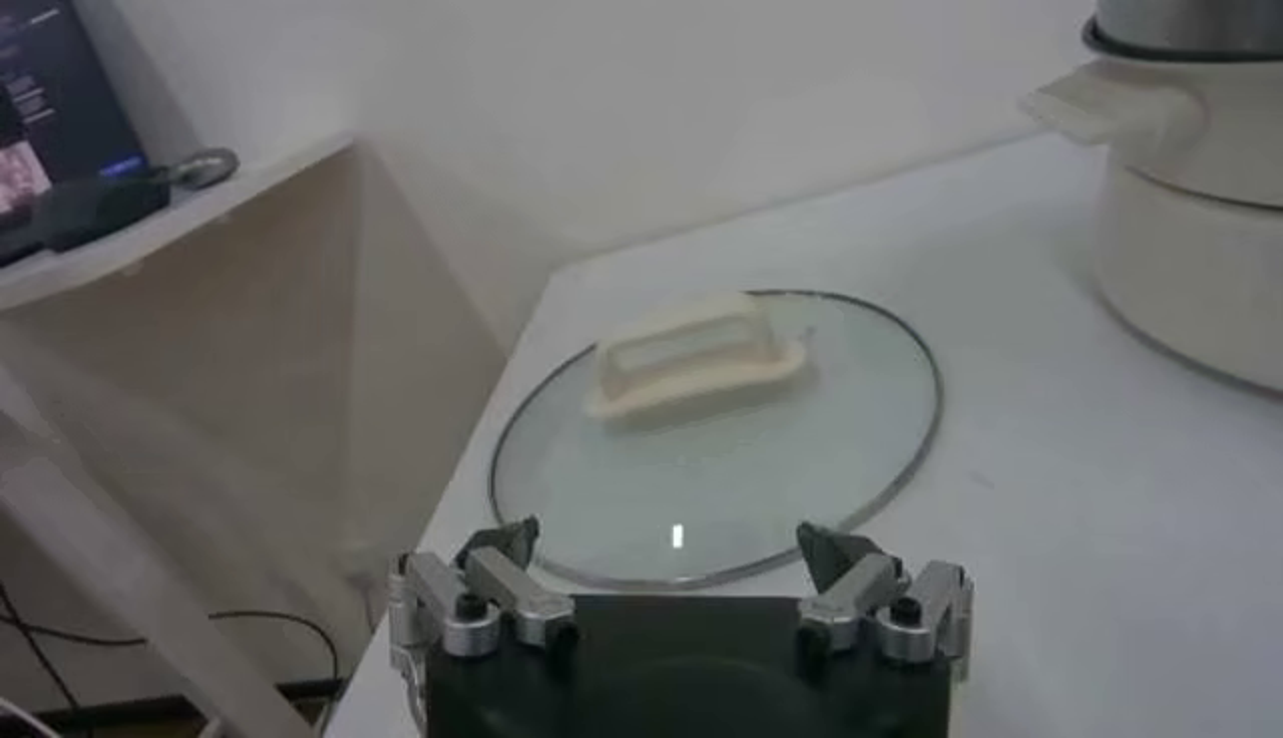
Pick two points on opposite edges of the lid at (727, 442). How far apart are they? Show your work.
Real span ~ 26.4 cm
Edges: (499, 519), (936, 372)
Apparent span = sqrt((936 - 499)**2 + (519 - 372)**2) = 461 px
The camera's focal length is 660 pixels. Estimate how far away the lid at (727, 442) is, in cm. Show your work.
Distance from the camera = focal length * real span / apparent span = 660 * 26.4 / 461 = 37.8 cm
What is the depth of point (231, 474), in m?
1.002
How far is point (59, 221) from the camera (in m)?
0.473
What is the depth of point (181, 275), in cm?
82.3
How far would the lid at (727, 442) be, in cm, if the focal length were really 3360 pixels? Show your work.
Distance from the camera = focal length * real span / apparent span = 3360 * 26.4 / 461 = 192.4 cm
